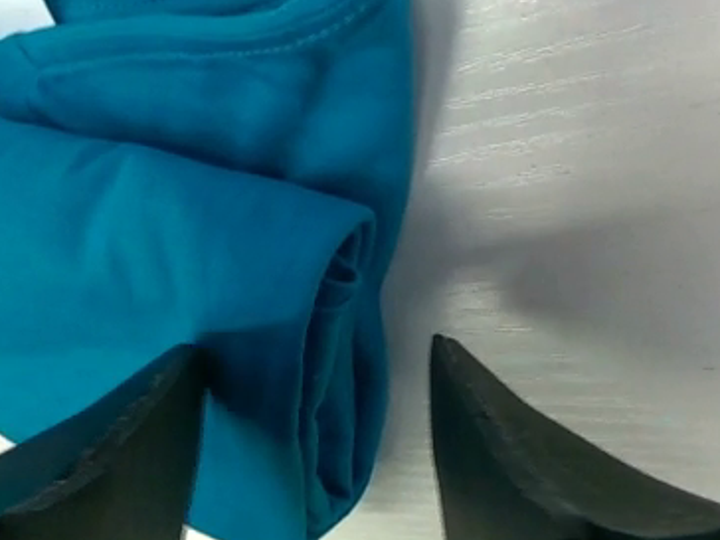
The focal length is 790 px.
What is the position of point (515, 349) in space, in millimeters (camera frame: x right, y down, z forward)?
(32, 16, 164)

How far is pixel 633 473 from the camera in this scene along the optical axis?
0.086 metres

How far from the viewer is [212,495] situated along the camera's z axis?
0.537 ft

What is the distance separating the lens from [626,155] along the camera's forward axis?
0.459 ft

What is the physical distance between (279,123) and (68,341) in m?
0.069

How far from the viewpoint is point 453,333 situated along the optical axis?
170 millimetres

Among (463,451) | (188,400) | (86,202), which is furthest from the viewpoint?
(86,202)

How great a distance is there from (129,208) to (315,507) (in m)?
0.072

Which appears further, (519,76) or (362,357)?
(362,357)

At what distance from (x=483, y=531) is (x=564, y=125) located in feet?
0.258

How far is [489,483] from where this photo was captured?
8.9cm

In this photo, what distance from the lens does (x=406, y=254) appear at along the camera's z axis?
0.167 metres

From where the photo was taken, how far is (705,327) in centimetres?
14.5

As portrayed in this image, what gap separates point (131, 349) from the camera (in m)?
0.164

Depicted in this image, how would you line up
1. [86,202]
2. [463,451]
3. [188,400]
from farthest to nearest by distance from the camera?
[86,202] > [188,400] > [463,451]

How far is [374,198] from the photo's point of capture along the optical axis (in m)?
0.157

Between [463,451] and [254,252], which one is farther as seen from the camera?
[254,252]

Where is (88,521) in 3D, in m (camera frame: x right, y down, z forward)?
(-0.028, 0.026, 0.081)

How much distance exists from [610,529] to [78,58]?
15.2 cm

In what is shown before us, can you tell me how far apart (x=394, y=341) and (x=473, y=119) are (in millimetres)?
54

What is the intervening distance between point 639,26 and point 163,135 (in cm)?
9.7

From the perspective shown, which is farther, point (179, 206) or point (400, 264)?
point (400, 264)

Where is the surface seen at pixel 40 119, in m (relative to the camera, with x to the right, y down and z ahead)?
(-0.075, -0.035, 0.182)
